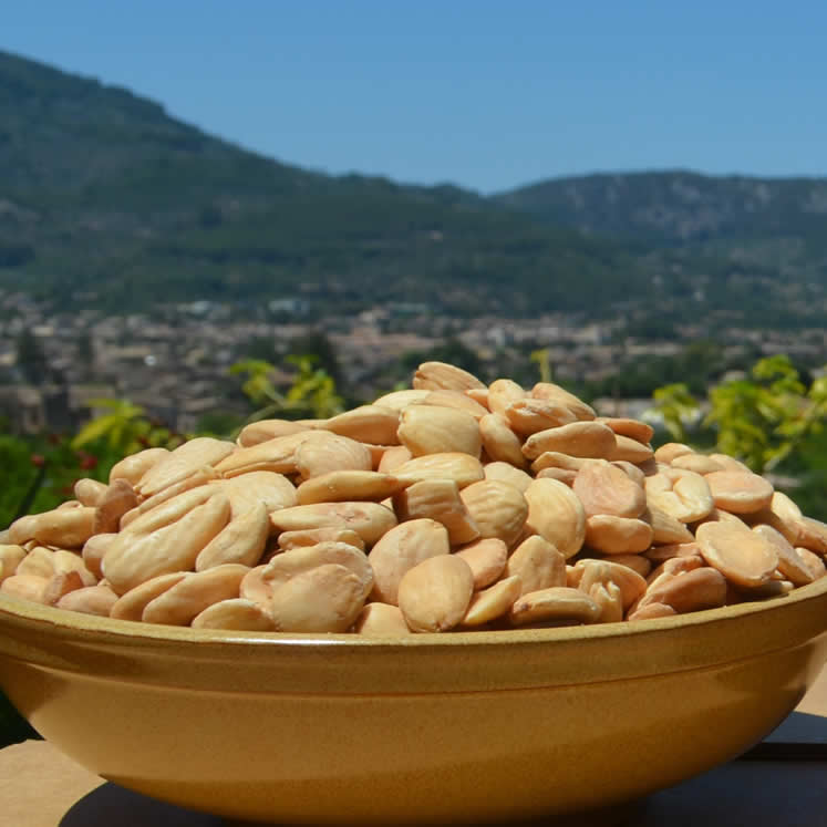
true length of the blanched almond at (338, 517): 23 mm.
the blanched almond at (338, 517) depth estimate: 356 mm.
